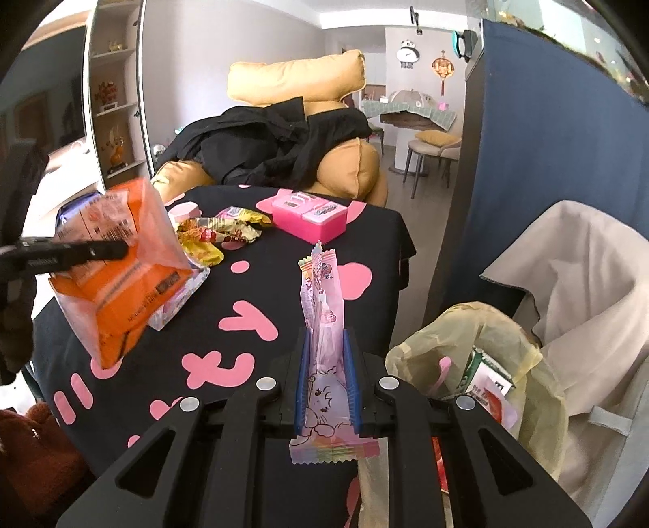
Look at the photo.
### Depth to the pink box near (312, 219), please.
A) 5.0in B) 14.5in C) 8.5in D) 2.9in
B

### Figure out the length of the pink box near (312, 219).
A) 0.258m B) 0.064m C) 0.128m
C

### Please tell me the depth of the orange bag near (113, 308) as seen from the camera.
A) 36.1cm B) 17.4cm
B

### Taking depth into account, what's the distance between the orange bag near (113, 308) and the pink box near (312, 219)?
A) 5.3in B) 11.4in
B

